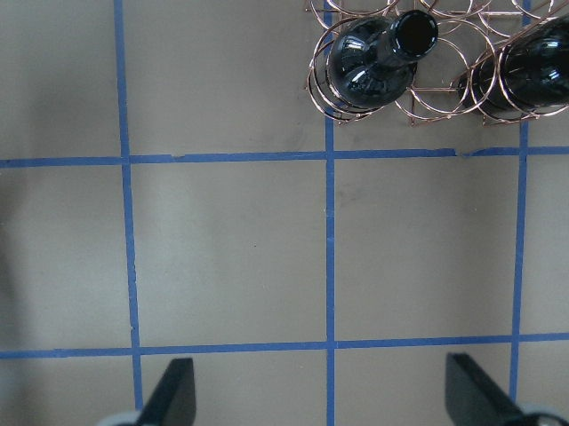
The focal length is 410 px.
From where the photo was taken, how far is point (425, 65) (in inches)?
19.31

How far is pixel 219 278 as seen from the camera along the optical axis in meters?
0.512

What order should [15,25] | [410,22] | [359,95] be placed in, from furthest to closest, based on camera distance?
[15,25] → [359,95] → [410,22]

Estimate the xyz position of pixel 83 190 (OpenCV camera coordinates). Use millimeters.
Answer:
(-244, -27, 497)

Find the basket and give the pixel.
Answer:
[427, 98]

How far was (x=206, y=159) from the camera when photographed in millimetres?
496

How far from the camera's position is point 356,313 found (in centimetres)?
52.1

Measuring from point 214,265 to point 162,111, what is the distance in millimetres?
196

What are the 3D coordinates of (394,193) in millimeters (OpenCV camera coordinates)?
(132, -24, 506)

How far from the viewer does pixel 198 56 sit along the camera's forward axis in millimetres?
484

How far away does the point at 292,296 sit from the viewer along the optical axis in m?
0.516

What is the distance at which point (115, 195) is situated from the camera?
0.498 metres

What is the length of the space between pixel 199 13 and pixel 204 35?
0.083ft

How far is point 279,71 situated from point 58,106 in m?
0.264

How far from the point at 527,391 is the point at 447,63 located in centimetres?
43.3

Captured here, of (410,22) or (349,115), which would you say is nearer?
(410,22)

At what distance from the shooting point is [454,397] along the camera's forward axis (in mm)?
138

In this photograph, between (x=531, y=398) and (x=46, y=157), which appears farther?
(x=531, y=398)
